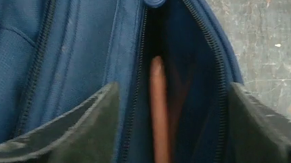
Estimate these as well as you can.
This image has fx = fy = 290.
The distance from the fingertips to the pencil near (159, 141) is 3.4 centimetres.
